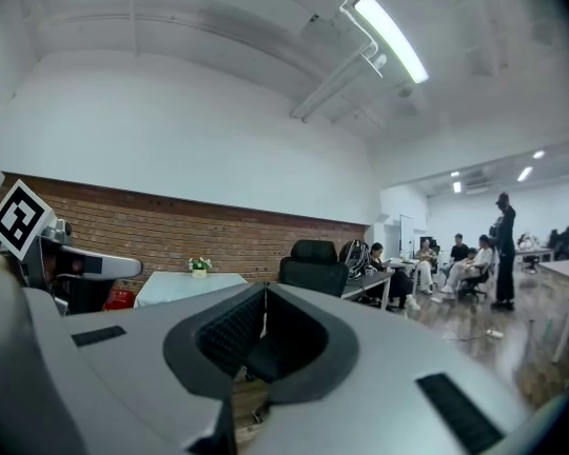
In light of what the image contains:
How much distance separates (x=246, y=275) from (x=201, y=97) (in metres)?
1.951

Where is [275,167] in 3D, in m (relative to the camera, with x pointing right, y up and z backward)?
(-0.091, 0.653, -1.657)

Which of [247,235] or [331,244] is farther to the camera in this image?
[247,235]

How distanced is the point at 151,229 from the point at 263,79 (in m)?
2.142

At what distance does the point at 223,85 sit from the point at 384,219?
3309 millimetres

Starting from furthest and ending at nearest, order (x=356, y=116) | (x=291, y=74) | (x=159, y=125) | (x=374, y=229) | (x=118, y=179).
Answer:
(x=374, y=229) > (x=356, y=116) > (x=291, y=74) > (x=159, y=125) > (x=118, y=179)

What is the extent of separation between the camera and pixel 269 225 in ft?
5.788

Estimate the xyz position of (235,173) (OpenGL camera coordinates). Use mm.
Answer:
(-468, 521, -1415)

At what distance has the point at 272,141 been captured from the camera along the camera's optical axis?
1640 mm

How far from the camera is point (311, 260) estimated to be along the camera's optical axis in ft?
4.006

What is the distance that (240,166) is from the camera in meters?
1.439

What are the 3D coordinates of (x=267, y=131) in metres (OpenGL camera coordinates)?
(-0.180, 1.101, -1.604)

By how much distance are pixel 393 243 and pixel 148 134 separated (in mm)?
4339

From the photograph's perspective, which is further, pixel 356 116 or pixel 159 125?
pixel 356 116

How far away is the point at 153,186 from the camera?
3.344 ft

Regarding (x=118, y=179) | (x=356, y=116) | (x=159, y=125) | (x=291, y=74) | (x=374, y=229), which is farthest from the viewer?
(x=374, y=229)

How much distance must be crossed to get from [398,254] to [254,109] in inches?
155.28

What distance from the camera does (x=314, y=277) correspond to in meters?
1.164

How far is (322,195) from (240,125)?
1314 mm

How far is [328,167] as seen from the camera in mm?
2127

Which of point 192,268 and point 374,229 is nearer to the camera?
point 192,268

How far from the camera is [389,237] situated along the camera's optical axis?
3057 mm

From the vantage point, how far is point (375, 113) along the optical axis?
6.975ft
